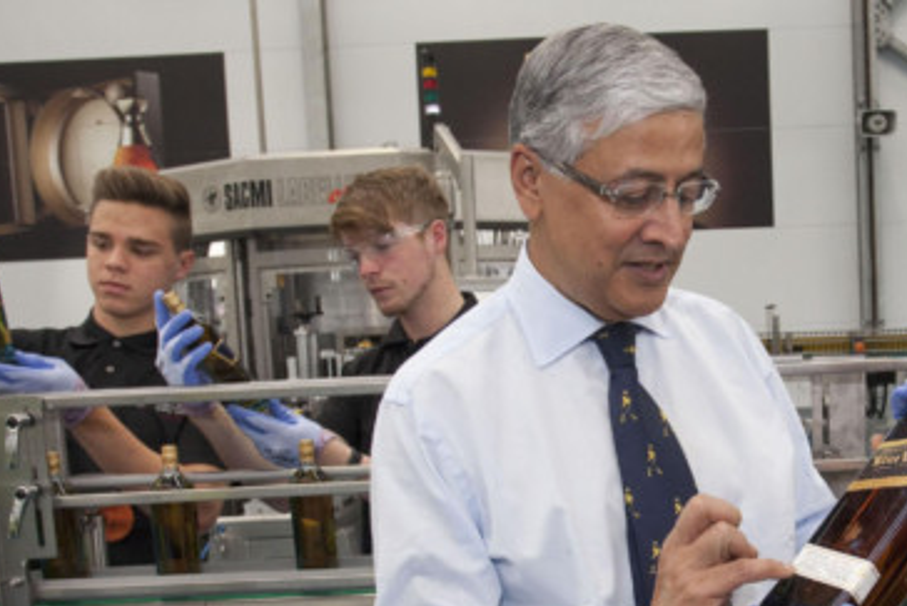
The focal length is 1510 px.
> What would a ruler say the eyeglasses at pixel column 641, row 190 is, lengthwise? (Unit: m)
0.16 m
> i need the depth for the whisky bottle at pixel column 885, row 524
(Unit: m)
1.30 m
